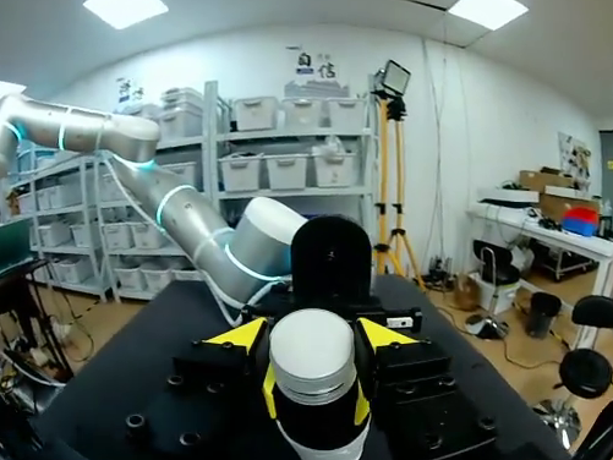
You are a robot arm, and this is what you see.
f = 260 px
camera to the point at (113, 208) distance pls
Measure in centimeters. 187.9
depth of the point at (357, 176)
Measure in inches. 85.3
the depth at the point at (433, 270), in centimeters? 237.8
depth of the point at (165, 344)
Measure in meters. 0.395
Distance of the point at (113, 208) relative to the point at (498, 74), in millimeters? 4369
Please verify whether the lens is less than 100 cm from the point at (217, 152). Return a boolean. false
